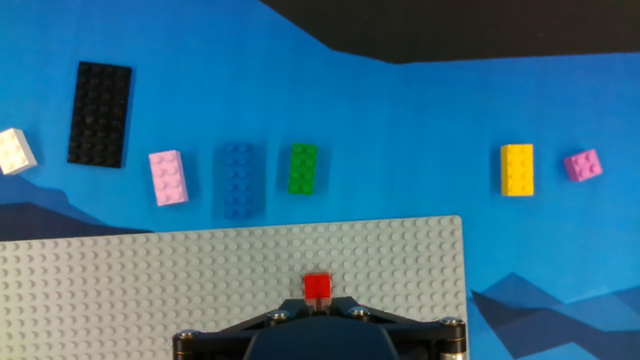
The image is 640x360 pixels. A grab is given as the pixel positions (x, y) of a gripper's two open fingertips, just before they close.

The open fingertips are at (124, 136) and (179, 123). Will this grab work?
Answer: No

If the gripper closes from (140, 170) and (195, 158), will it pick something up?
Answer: Yes

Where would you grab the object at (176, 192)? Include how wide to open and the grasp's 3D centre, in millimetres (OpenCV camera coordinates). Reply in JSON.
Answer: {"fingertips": [[138, 183], [202, 173]], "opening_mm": 41, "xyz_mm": [-98, -5, 288]}

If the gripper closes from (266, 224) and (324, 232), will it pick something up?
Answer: No

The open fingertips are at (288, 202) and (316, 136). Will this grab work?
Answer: Yes

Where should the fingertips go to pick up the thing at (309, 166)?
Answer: [[273, 166], [331, 173]]

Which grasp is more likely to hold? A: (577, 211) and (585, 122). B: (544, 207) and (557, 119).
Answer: A

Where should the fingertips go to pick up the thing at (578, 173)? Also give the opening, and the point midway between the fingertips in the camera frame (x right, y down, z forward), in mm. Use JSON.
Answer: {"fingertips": [[552, 175], [608, 156]], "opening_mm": 40, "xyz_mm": [168, -14, 297]}

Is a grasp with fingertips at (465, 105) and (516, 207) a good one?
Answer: No

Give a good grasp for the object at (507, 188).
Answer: [[486, 171], [545, 170]]

